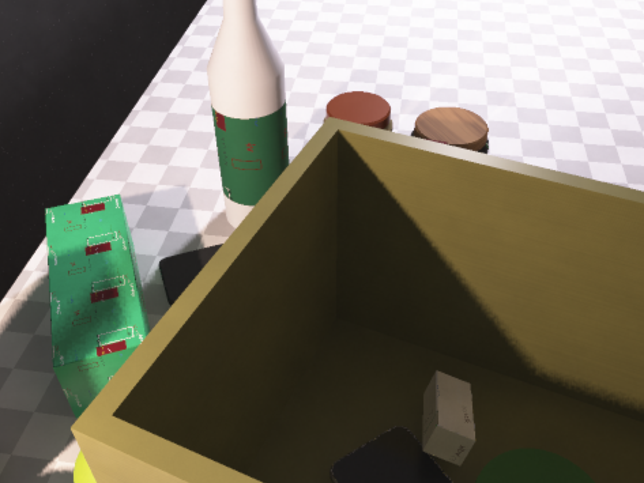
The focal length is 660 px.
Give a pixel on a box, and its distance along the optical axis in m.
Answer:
(448, 418), 0.507 m

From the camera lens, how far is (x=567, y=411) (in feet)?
1.86

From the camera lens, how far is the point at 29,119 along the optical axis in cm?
90.9

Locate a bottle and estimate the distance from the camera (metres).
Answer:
(245,90), 0.621 metres

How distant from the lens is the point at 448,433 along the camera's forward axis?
0.50 metres

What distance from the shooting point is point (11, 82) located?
86.1cm

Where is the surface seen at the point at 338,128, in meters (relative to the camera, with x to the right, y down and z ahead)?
(0.012, -0.086, 0.501)

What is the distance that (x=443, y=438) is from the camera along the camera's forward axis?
1.638 feet

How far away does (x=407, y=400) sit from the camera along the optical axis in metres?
0.58

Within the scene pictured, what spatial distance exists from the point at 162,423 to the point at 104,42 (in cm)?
89.9

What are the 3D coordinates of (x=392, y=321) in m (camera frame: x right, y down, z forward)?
(0.066, 0.075, 0.615)

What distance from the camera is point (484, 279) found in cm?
53.4

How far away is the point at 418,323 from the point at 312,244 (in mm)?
144

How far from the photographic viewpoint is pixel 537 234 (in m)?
0.48
